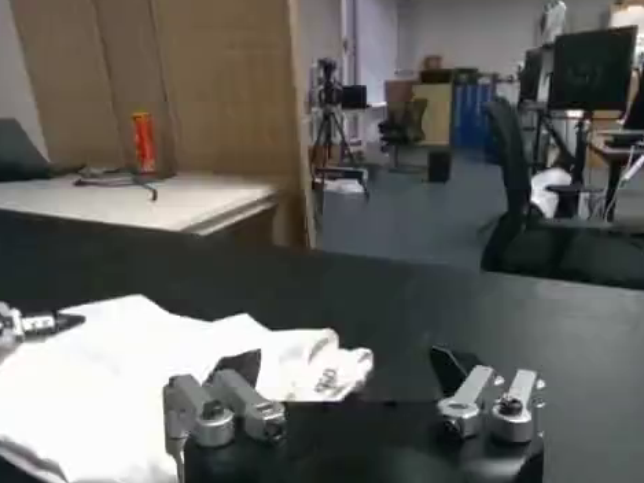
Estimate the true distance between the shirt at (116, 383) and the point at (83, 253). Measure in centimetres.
49.6 centimetres.

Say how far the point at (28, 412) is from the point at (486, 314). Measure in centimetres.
46.1 centimetres.

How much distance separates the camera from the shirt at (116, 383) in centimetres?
38.1 centimetres.

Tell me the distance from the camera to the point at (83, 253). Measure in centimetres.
79.8 centimetres.

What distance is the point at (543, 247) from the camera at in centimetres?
152.5 centimetres.

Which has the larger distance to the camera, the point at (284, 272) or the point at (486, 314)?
The point at (284, 272).

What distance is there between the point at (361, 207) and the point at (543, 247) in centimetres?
281.8 centimetres.

